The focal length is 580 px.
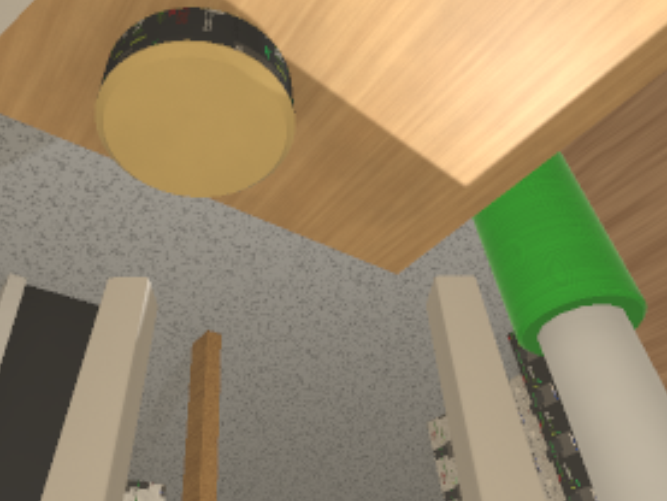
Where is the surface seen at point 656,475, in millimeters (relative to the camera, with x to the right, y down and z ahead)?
(173, 120, 340)

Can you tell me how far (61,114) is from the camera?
262 millimetres

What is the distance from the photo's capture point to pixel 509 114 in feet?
0.97

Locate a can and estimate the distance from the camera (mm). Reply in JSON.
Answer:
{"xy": [196, 102], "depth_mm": 225}

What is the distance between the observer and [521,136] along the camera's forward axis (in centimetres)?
30.8

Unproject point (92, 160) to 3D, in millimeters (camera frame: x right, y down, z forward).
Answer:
(-579, -219, 1323)

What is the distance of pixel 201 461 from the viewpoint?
1701 millimetres

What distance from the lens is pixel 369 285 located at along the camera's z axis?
1.86 m

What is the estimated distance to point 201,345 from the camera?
6.442 feet

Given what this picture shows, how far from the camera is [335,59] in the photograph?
0.26 meters

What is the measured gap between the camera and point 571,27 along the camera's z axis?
259mm
